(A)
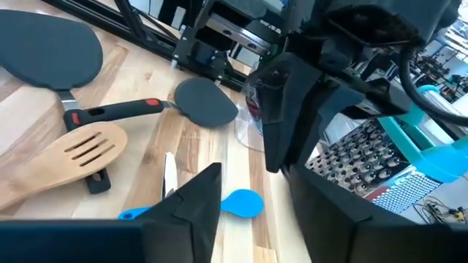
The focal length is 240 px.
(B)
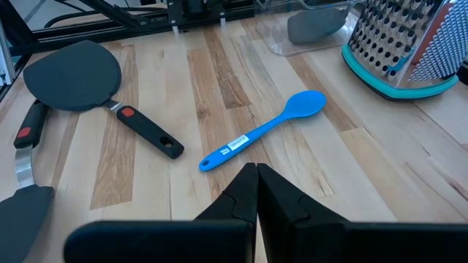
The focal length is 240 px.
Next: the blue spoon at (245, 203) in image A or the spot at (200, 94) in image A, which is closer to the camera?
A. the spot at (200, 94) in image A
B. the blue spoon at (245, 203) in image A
B.
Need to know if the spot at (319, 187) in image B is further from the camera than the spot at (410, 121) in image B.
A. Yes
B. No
B.
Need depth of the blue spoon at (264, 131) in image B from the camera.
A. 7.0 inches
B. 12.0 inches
B.
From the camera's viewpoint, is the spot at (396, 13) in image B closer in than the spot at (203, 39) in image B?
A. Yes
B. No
A.
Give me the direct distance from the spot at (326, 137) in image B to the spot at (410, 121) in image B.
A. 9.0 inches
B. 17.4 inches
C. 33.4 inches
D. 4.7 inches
D.
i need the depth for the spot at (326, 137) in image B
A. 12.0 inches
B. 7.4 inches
A.
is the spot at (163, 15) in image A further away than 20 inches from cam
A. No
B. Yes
B.
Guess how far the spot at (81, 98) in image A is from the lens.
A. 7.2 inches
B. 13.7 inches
B.
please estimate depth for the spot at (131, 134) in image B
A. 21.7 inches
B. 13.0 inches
B.
